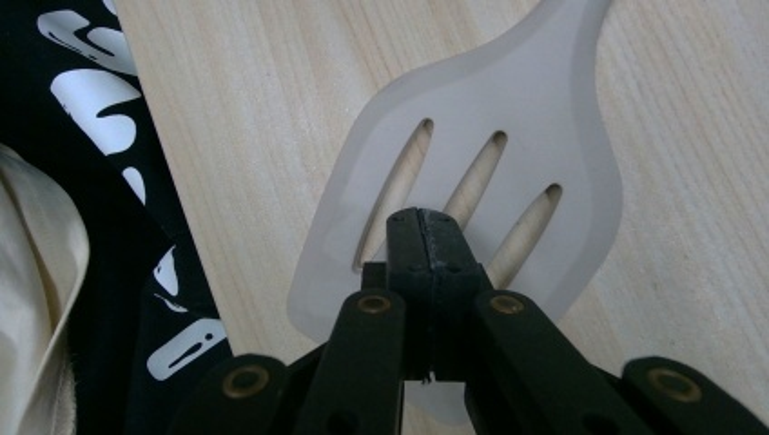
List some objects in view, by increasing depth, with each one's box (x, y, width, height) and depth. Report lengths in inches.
gray slotted spatula: [288, 0, 334, 341]; 4.3 in
cream cloth: [0, 145, 89, 290]; 5.9 in
black printed fabric: [0, 0, 232, 433]; 5.9 in

